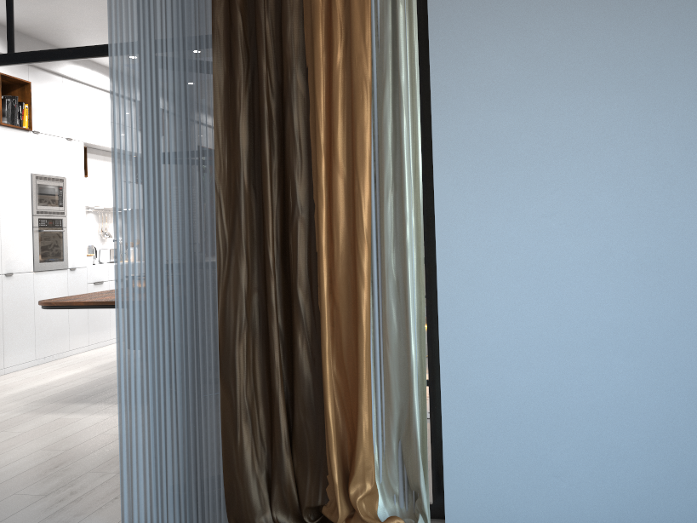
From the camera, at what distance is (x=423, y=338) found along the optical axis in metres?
2.95

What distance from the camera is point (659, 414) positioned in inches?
112

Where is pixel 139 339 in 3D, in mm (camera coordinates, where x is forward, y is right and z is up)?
(3249, -891, -331)

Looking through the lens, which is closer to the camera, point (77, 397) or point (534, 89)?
point (534, 89)

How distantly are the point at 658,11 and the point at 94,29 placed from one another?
2.48 metres

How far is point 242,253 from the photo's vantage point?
2.99 m

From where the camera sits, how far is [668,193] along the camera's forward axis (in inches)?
111

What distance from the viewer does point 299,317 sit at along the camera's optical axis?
3000 millimetres

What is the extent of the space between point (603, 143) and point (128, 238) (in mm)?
1982

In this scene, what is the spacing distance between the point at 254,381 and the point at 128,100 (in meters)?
1.32

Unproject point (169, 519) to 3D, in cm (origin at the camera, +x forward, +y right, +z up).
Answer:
(322, -75, -108)

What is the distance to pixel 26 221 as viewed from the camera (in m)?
7.61

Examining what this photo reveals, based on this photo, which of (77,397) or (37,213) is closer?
(77,397)

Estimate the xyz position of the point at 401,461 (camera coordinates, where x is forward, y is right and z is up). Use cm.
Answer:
(300, 21, -78)

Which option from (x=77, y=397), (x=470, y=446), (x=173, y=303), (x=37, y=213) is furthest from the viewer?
(x=37, y=213)

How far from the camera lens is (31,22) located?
11.8ft

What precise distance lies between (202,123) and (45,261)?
5.17 m

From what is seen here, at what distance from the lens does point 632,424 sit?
287 cm

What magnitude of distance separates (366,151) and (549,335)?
1.00 meters

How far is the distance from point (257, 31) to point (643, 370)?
1.98 metres

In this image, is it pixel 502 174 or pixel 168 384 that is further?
pixel 168 384

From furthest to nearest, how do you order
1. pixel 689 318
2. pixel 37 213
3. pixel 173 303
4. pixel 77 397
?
pixel 37 213 → pixel 77 397 → pixel 173 303 → pixel 689 318

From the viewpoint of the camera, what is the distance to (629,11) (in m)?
2.81
